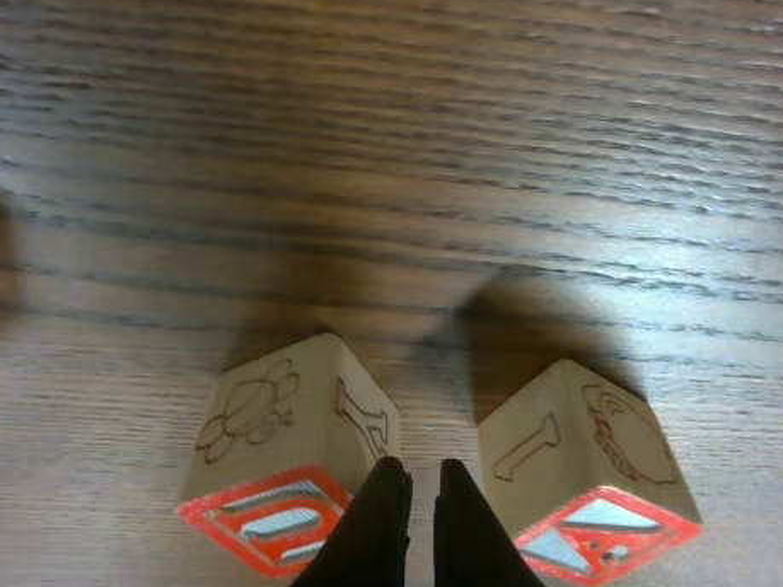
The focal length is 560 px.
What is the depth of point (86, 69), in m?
0.079
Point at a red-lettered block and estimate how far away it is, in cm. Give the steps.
Pixel: (299, 429)
Edge pixels: (208, 537), (356, 360)
Size in the image = √((356 − 208)² + (537 − 360)²) = 231 px
True size ≈ 4.1 cm
Distance = focal length × true size ÷ size in the image = 560 × 4.1 ÷ 231 = 9.9 cm
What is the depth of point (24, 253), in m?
0.098
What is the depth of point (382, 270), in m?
0.102
